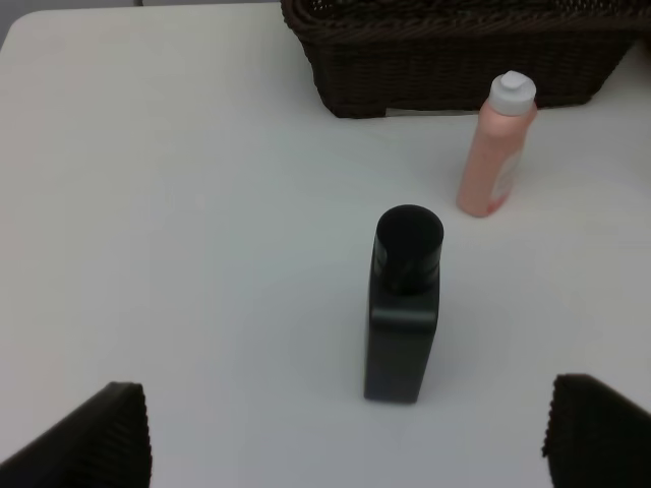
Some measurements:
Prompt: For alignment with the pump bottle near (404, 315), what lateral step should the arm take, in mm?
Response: right by 32

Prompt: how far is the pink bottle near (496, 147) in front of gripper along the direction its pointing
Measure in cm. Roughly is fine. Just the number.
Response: 29

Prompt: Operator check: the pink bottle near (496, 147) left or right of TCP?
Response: right

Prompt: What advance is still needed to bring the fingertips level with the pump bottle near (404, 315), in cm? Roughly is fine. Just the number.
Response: 15

